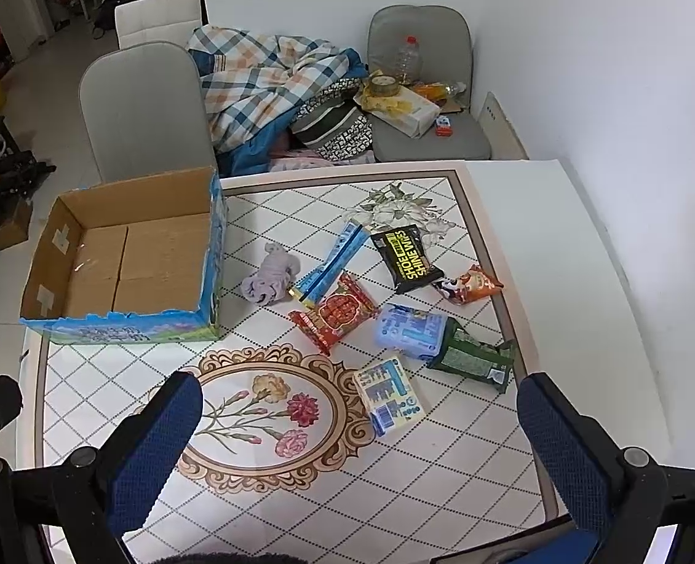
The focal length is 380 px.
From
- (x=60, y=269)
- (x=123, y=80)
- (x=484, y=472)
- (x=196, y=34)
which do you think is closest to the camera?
(x=484, y=472)

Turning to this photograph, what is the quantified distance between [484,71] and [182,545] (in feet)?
4.900

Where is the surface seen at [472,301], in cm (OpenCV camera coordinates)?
(19.6, 3.2, 57.8)

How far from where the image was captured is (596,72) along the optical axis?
23.35 inches

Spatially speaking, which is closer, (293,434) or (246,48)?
(293,434)

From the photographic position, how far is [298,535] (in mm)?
412

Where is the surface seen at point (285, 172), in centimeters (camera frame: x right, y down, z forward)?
(-11.8, -20.4, 68.7)

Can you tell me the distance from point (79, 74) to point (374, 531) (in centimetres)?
343.8

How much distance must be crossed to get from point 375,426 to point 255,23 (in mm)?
1260

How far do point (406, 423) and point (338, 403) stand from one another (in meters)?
0.101

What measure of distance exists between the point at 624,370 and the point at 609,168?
1.353ft

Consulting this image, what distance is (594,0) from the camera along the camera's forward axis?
512mm

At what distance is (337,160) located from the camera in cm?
119.8

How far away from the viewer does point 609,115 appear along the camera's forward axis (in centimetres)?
59.1

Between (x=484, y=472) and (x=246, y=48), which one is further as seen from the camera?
(x=246, y=48)

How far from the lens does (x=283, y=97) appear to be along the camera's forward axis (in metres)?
1.018

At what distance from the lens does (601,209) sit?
676mm

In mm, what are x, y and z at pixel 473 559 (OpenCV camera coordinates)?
(272, 620, 641)

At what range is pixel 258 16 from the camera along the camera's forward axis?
1.021m

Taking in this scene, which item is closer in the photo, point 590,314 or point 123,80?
point 590,314

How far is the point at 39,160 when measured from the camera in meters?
1.683

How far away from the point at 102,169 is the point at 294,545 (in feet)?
3.588

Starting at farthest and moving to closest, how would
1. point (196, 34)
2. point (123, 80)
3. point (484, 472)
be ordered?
point (196, 34)
point (123, 80)
point (484, 472)
